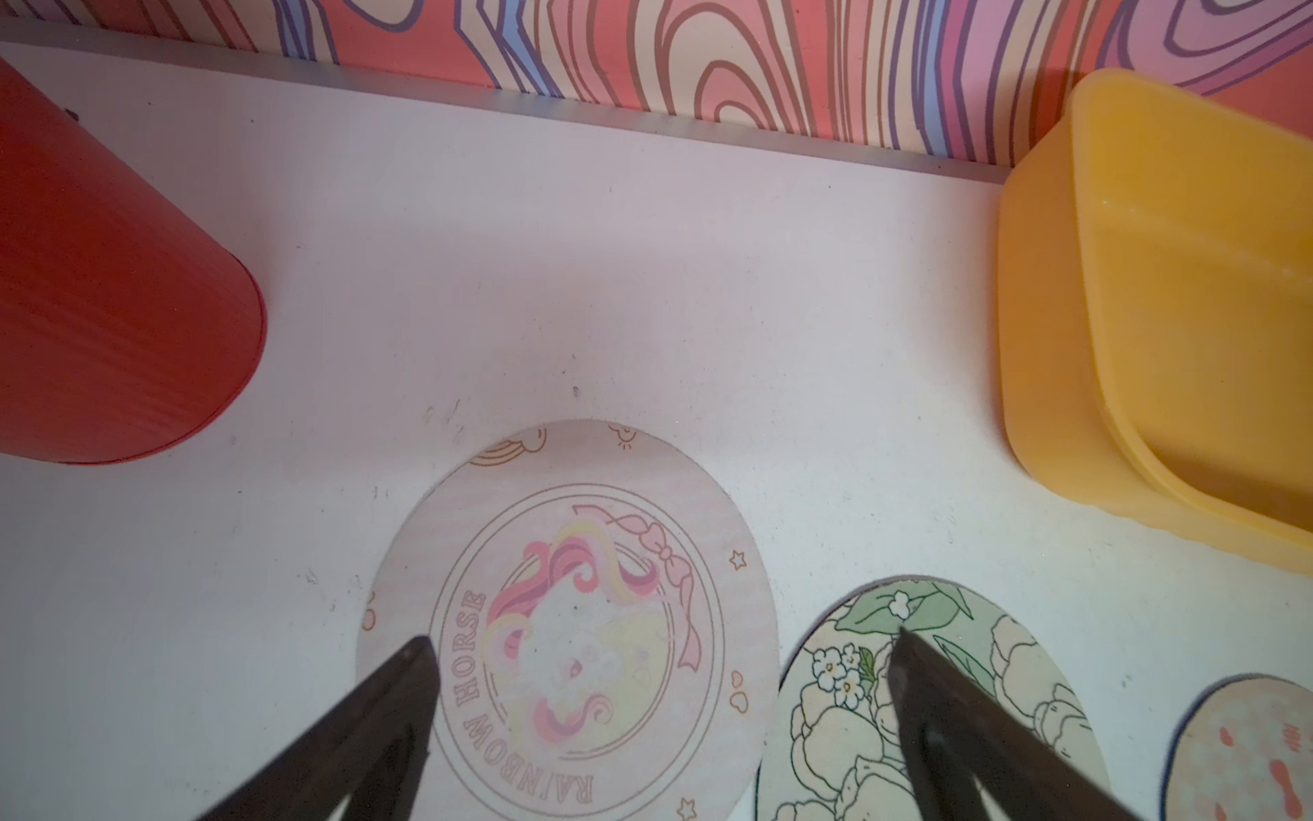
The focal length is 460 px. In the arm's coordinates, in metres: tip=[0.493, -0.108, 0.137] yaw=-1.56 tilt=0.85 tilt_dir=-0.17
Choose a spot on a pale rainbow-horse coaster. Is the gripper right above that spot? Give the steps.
Pale rainbow-horse coaster: pixel (569, 624)
Where the gripper would land: (603, 625)
Gap right in the image ≈ -0.015 m
Gap up in the image ≈ 0.001 m
Image right, in the arm's axes = (cos(yaw), sin(yaw)) = (cos(-1.56), sin(-1.56)) = (0.011, -1.000)
Image up, in the arm's axes = (-sin(yaw), cos(yaw)) = (1.000, 0.011)
Move = gap right · image right + gap up · image up = -0.015 · (0.011, -1.000) + 0.001 · (1.000, 0.011) = (0.001, 0.015) m
Goal = tip + move = (0.493, -0.108) + (0.001, 0.015) = (0.494, -0.093) m
Distance to move = √(0.001² + 0.015²) = 0.015 m
Lined up (within 0.02 m)? 0.015 < 0.02, so yes
